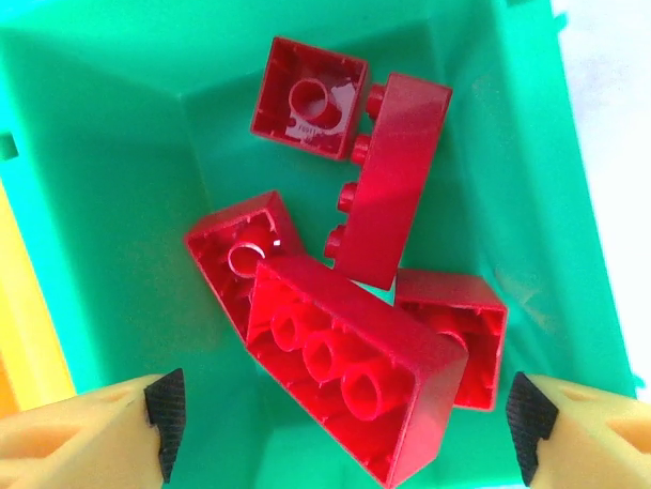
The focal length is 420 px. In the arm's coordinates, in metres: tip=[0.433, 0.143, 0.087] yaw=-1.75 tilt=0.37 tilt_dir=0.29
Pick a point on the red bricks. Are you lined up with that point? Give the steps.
Red bricks: at (363, 372)
Where the gripper would land: (351, 375)
Error right in the image ≈ 0.003 m
Error up in the image ≈ 0.002 m
Image right, in the arm's axes = (cos(yaw), sin(yaw)) = (cos(-1.75), sin(-1.75)) = (-0.178, -0.984)
Image up, in the arm's axes = (-sin(yaw), cos(yaw)) = (0.984, -0.178)
Move = error right × image right + error up × image up = 0.003 × (-0.178, -0.984) + 0.002 × (0.984, -0.178) = (0.001, -0.003) m
Goal = tip + move = (0.433, 0.143) + (0.001, -0.003) = (0.434, 0.140) m
Distance to move = √(0.001² + (-0.003)²) = 0.003 m
Lined up (within 0.02 m)? 0.003 < 0.02, so yes
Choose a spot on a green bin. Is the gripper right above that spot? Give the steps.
Green bin: at (96, 188)
Where the gripper would land: (351, 375)
Error right in the image ≈ -0.072 m
Error up in the image ≈ 0.046 m
Image right, in the arm's axes = (cos(yaw), sin(yaw)) = (cos(-1.75), sin(-1.75)) = (-0.178, -0.984)
Image up, in the arm's axes = (-sin(yaw), cos(yaw)) = (0.984, -0.178)
Move = error right × image right + error up × image up = -0.072 × (-0.178, -0.984) + 0.046 × (0.984, -0.178) = (0.058, 0.063) m
Goal = tip + move = (0.433, 0.143) + (0.058, 0.063) = (0.491, 0.206) m
Distance to move = √(0.058² + 0.063²) = 0.086 m
Lined up (within 0.02 m)? 0.086 ≥ 0.02, so no
